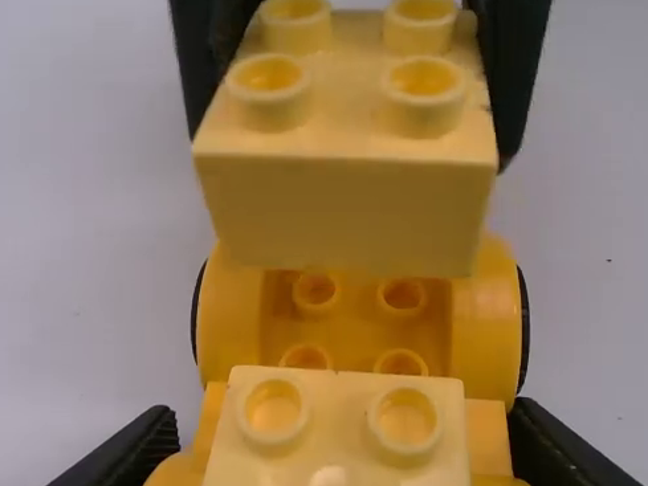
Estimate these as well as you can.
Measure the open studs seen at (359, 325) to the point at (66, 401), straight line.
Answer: Roughly 7.0 cm.
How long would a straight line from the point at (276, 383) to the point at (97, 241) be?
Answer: Roughly 9.6 cm.
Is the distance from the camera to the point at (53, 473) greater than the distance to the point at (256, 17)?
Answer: Yep.
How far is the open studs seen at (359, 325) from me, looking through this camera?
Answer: Roughly 8.9 cm.
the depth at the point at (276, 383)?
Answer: Roughly 6.9 cm.
